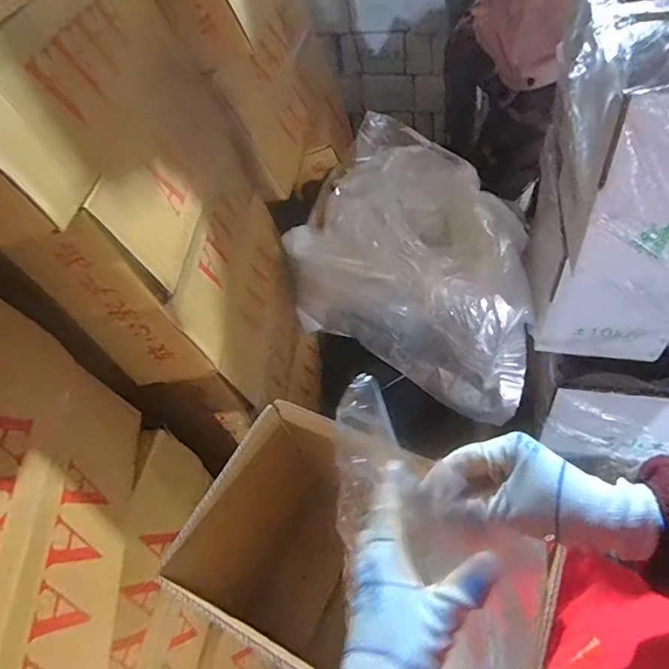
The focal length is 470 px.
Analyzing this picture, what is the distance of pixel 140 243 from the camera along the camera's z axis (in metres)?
0.578

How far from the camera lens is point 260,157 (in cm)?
98.1

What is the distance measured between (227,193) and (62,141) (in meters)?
0.366

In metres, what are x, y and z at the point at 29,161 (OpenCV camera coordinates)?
(-0.274, -0.159, 0.454)

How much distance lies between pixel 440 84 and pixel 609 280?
61.22 inches

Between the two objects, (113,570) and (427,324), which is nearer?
(113,570)

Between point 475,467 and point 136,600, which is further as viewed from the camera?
point 136,600

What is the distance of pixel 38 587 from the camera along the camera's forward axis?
0.458m

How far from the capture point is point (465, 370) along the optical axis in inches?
40.31

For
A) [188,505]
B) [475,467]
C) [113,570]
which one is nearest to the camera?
[475,467]

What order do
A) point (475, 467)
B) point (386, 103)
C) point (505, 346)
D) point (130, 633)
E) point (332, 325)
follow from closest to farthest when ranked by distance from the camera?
point (475, 467) → point (130, 633) → point (505, 346) → point (332, 325) → point (386, 103)

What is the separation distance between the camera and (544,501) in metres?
0.305

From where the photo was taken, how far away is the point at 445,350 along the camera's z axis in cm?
101.1

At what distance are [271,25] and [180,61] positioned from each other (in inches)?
12.88

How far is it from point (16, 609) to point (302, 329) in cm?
76.7

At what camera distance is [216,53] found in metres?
0.820

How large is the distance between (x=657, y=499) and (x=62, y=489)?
533 millimetres

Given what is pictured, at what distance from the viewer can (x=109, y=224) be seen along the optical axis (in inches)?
21.20

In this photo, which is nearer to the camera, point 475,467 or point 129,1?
point 475,467

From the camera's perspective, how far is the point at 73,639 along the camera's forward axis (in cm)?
48.5

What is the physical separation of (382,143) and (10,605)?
965 millimetres

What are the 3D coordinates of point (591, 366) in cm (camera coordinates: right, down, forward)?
(54.4, 6.6, 93.1)

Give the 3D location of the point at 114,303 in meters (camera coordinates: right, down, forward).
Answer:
(-0.268, -0.040, 0.613)
